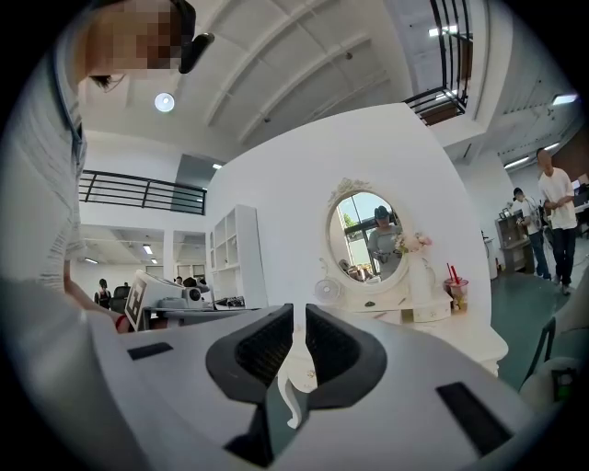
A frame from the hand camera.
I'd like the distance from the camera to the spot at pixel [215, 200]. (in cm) approximately 278 centimeters
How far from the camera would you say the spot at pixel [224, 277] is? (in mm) approximately 1576 millimeters
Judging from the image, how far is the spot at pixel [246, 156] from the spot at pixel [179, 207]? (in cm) approximately 259 centimeters
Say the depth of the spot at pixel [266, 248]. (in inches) approximately 56 inches
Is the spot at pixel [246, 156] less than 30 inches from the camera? no
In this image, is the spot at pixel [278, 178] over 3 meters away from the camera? no
